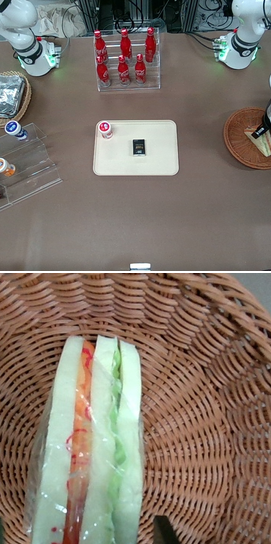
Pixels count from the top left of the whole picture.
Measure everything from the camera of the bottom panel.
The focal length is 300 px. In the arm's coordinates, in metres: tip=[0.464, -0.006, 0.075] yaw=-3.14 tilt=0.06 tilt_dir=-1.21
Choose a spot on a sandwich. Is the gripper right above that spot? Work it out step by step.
Sandwich: at (89, 476)
Spot straight below the gripper: (92, 529)
Error right in the image ≈ 0.002 m
Error up in the image ≈ 0.035 m
Image right, in the arm's axes = (cos(yaw), sin(yaw)) = (cos(-3.14), sin(-3.14)) = (-1.000, -0.002)
Image up, in the arm's axes = (-sin(yaw), cos(yaw)) = (0.002, -1.000)
Move = error right · image right + error up · image up = 0.002 · (-1.000, -0.002) + 0.035 · (0.002, -1.000) = (-0.002, -0.035) m
Target = tip + move = (0.464, -0.006) + (-0.002, -0.035) = (0.462, -0.041) m
Distance to move = √((-0.002)² + (-0.035)²) = 0.035 m
Lined up (within 0.02 m)? 0.035 ≥ 0.02, so no
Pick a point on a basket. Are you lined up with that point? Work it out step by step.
Basket: at (234, 401)
Spot straight below the gripper: (92, 529)
Error right in the image ≈ 0.095 m
Error up in the image ≈ 0.070 m
Image right, in the arm's axes = (cos(yaw), sin(yaw)) = (cos(-3.14), sin(-3.14)) = (-1.000, -0.002)
Image up, in the arm's axes = (-sin(yaw), cos(yaw)) = (0.002, -1.000)
Move = error right · image right + error up · image up = 0.095 · (-1.000, -0.002) + 0.070 · (0.002, -1.000) = (-0.095, -0.070) m
Target = tip + move = (0.464, -0.006) + (-0.095, -0.070) = (0.369, -0.076) m
Distance to move = √((-0.095)² + (-0.070)²) = 0.118 m
Lined up (within 0.02 m)? 0.118 ≥ 0.02, so no
